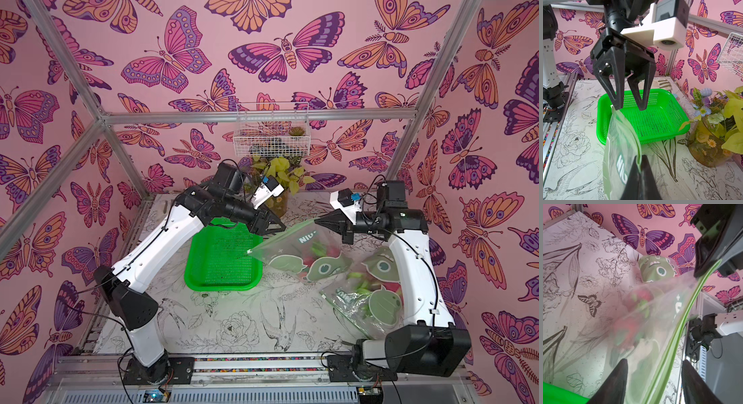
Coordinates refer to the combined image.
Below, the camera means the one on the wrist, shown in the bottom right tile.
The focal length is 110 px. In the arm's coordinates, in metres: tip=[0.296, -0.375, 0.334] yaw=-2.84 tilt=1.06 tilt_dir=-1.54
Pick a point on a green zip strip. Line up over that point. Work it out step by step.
Green zip strip: at (684, 314)
Going straight down, the gripper lands at: (611, 370)
Offset right in the picture ≈ 0.026 m
Offset up in the picture ≈ 0.042 m
Picture right, in the arm's axes = (cos(yaw), sin(yaw)) = (cos(-2.84), sin(-2.84)) = (-0.955, -0.297)
Picture up, in the arm's axes = (-sin(yaw), cos(yaw)) = (0.297, -0.955)
Move = offset right · picture right + offset up · picture up = 0.026 · (-0.955, -0.297) + 0.042 · (0.297, -0.955) = (-0.012, -0.048) m
Goal = tip + move = (0.296, -0.375) + (-0.012, -0.048) = (0.284, -0.423) m
Distance to move = √((-0.012)² + (-0.048)²) = 0.049 m
Lined up before the move (within 0.02 m)? 0.049 ≥ 0.02, so no
